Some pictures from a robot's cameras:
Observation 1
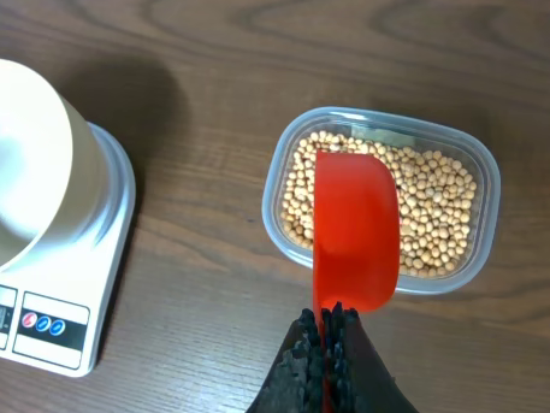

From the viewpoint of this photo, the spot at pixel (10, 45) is 45cm away.
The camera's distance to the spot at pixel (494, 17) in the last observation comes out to 34cm.
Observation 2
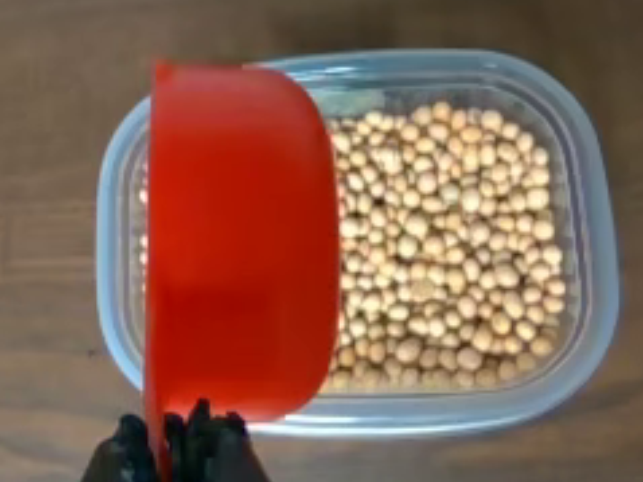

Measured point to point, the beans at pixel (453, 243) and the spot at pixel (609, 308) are 5cm apart.
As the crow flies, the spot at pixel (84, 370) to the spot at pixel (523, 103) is 20cm.
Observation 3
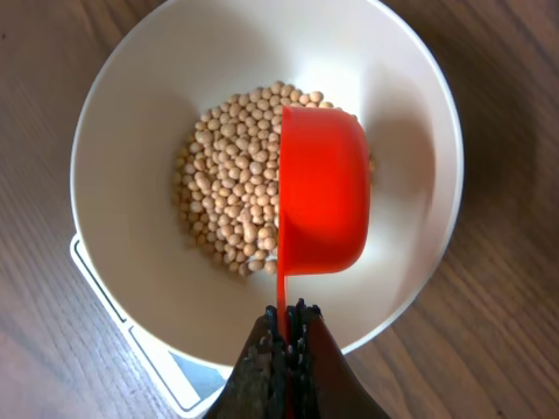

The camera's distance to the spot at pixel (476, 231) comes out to 23cm.
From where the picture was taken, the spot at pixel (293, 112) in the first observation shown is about 37cm away.
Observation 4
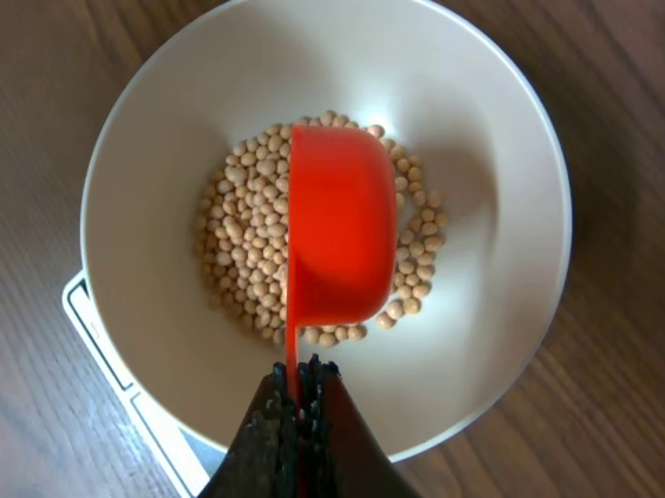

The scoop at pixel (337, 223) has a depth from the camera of 10cm.
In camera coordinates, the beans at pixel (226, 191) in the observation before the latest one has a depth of 21cm.
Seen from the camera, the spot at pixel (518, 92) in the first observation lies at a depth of 33cm.
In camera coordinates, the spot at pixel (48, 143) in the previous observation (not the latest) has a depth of 29cm.
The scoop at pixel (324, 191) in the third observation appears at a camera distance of 12cm.
